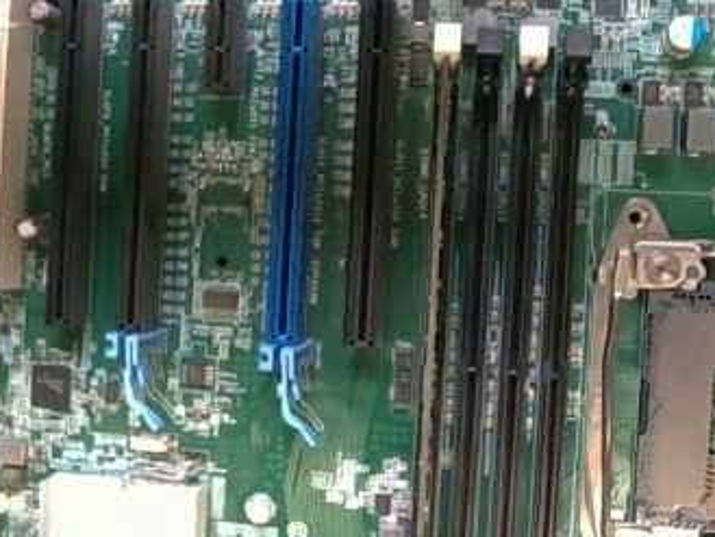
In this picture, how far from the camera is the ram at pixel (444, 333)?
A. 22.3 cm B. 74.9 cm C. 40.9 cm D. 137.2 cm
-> A.
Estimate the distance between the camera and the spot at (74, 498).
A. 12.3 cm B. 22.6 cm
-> B.
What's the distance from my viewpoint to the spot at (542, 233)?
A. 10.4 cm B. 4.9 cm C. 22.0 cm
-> C.
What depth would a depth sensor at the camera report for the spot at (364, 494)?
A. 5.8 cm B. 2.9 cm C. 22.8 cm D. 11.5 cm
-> C.
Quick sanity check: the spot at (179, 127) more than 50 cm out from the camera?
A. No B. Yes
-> A.
